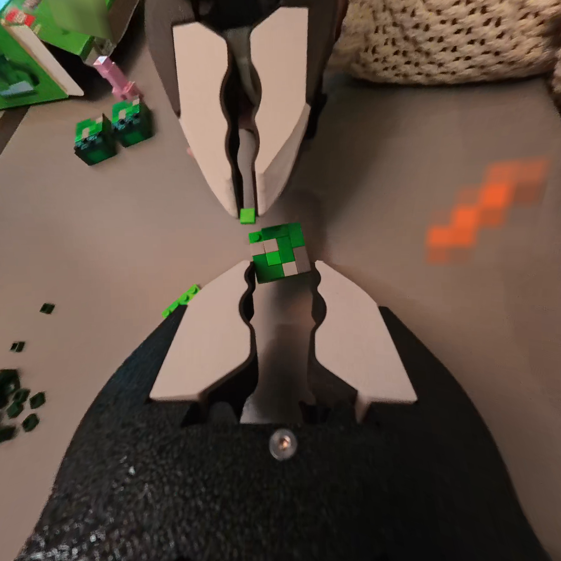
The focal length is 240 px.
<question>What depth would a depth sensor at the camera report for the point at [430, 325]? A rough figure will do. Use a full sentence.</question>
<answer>The point at [430, 325] appears at a camera distance of 14 centimeters.</answer>
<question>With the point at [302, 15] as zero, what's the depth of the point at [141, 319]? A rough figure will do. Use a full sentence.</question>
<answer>The point at [141, 319] is more remote from the camera than the point at [302, 15] by 7 centimeters.</answer>
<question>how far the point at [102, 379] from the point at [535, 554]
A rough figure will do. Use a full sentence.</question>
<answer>The straight-line distance between the point at [102, 379] and the point at [535, 554] is 21 centimeters.</answer>
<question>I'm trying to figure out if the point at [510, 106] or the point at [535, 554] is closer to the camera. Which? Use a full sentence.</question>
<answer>Depth-wise, of the point at [510, 106] and the point at [535, 554], the nearer is the point at [535, 554].</answer>
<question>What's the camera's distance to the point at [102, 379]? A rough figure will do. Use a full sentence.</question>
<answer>Looking through the camera, the point at [102, 379] is about 16 centimeters away.</answer>
